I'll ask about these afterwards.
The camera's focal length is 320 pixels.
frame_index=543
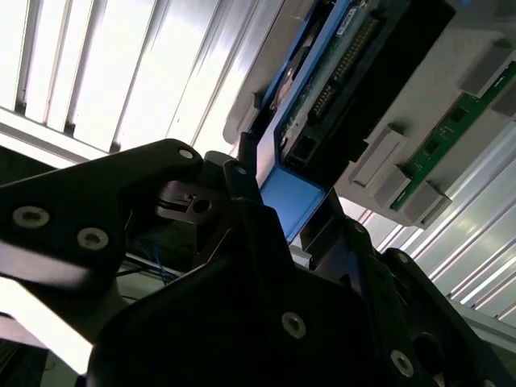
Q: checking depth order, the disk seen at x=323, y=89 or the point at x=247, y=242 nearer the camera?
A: the point at x=247, y=242
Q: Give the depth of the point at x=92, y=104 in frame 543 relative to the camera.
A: about 260mm
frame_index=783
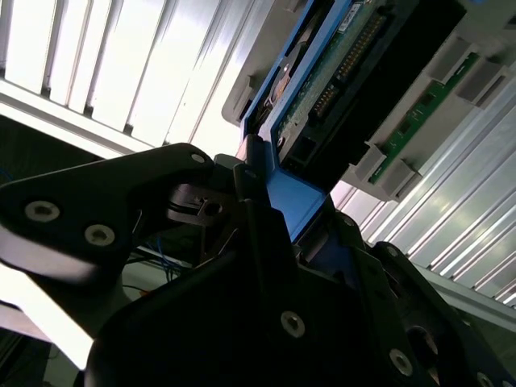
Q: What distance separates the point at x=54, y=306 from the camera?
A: about 63mm
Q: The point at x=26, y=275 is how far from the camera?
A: about 64mm
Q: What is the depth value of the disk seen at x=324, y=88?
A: about 122mm
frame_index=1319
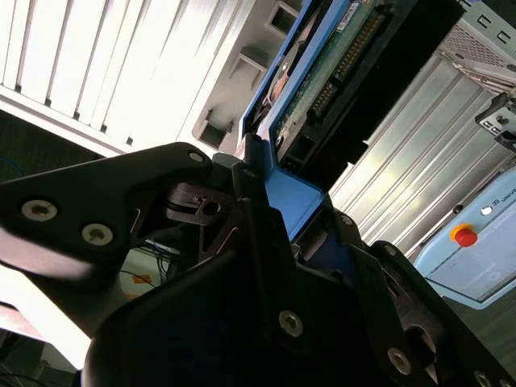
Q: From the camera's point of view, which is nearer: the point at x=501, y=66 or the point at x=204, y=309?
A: the point at x=204, y=309
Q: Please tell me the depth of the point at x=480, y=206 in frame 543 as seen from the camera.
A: about 308mm
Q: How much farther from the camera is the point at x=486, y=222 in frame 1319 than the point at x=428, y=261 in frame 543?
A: 155mm
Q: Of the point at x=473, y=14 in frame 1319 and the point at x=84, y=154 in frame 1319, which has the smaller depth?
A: the point at x=473, y=14 in frame 1319
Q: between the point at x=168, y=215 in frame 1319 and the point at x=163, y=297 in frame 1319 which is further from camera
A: the point at x=168, y=215 in frame 1319
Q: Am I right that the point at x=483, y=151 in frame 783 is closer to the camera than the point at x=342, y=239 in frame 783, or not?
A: no
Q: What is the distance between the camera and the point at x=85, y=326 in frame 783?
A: about 61mm
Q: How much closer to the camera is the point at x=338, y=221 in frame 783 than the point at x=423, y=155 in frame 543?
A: 143mm
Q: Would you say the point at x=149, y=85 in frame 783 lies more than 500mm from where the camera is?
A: no
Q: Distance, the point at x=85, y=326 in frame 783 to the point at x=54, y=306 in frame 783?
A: about 8mm
